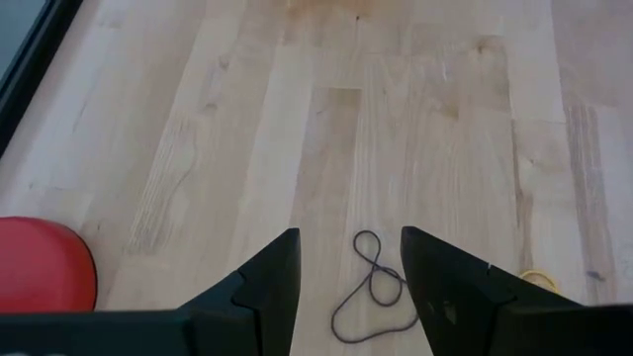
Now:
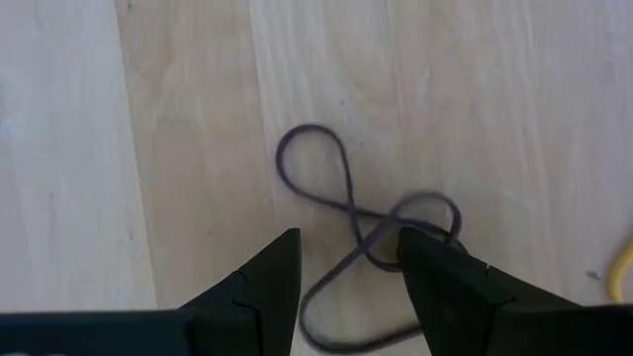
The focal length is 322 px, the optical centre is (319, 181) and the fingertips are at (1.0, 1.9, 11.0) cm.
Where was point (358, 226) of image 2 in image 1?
[374, 273]
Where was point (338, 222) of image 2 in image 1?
[365, 269]
